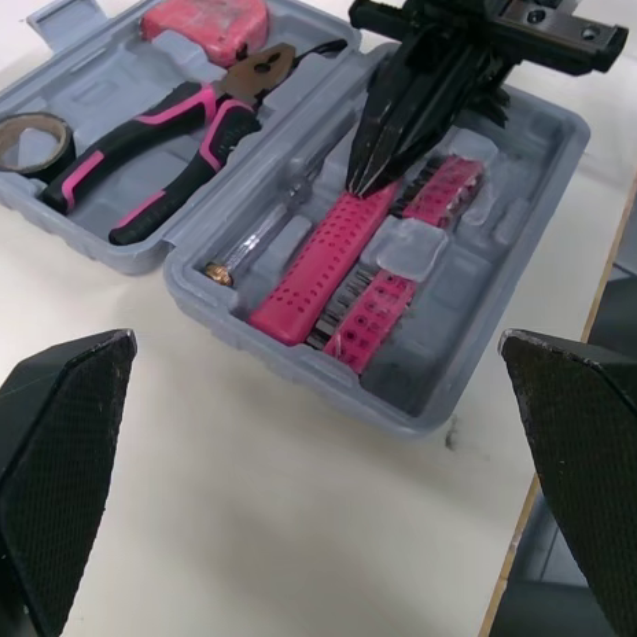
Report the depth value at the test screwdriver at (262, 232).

The depth is 23.2 centimetres.

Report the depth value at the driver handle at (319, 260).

The depth is 21.9 centimetres.

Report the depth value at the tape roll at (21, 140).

The depth is 25.8 centimetres.

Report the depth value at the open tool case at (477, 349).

The depth is 20.0 centimetres.

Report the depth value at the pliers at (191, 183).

The depth is 24.1 centimetres.

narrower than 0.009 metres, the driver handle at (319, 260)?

no

